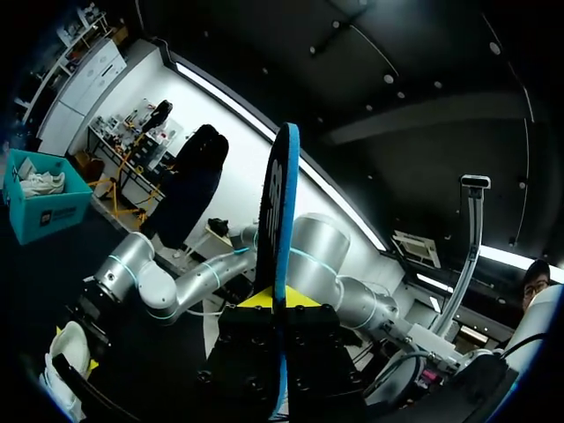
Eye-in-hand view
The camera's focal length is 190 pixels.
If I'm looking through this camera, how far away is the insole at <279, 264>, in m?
0.10 meters
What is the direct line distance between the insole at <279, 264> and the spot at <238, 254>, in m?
0.56 meters
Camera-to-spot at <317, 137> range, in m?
3.09 meters
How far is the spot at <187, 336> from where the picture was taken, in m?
0.49 meters
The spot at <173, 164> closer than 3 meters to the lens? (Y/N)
Y
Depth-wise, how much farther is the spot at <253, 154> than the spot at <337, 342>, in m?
3.08 meters
